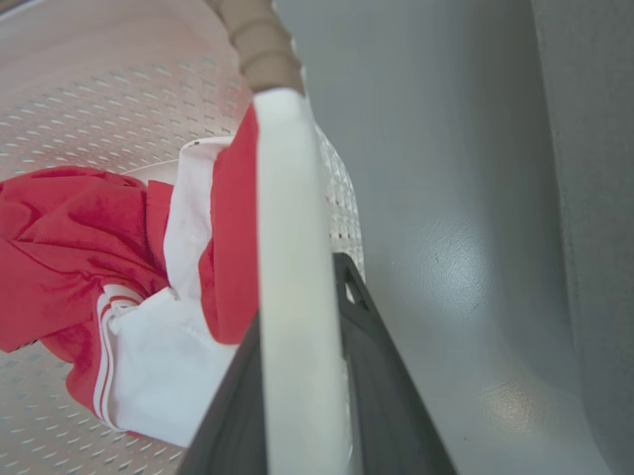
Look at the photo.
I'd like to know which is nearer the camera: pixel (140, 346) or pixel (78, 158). Pixel (140, 346)
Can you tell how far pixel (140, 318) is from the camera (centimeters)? ~16.2 cm
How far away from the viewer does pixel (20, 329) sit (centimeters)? ~16.9 cm
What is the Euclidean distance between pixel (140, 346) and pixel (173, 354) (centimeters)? ~1.9 cm
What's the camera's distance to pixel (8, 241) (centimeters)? ~16.9 cm
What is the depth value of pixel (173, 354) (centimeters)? ~16.1 cm
